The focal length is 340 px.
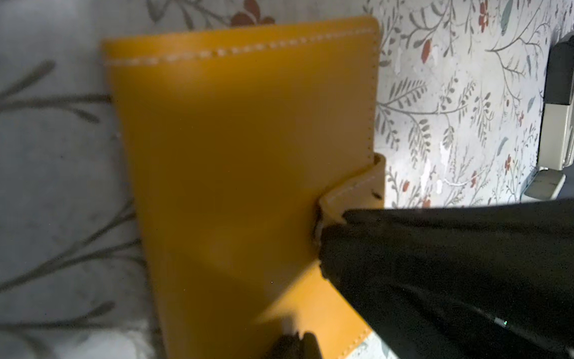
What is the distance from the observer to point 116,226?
7.1 centimetres

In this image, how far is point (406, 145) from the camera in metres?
0.158

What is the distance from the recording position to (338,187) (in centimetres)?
9.5

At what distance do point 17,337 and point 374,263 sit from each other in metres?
0.071

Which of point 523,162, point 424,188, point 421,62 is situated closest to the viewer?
point 421,62

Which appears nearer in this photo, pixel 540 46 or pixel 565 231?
pixel 565 231

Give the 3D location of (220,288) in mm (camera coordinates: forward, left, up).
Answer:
(75, 14, -22)

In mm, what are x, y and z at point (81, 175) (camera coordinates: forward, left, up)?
(65, 39, 1)

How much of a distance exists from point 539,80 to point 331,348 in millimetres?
374

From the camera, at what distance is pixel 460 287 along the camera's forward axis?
0.065 meters

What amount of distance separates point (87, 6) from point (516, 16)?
0.295 m

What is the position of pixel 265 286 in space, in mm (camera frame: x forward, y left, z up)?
(84, 5, -24)

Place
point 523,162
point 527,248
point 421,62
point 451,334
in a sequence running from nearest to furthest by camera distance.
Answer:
point 527,248, point 451,334, point 421,62, point 523,162

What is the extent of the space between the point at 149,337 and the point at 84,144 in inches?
1.78

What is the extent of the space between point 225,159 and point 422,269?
0.149ft

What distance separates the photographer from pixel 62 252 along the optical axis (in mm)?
66

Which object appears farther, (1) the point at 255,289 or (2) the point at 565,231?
(1) the point at 255,289

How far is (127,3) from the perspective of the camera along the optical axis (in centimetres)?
6.4

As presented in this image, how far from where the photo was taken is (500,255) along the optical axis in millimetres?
60

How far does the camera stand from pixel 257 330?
0.087 metres

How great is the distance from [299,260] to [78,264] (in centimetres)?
5.0

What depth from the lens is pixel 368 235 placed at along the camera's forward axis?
0.261ft

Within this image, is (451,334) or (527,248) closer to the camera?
(527,248)
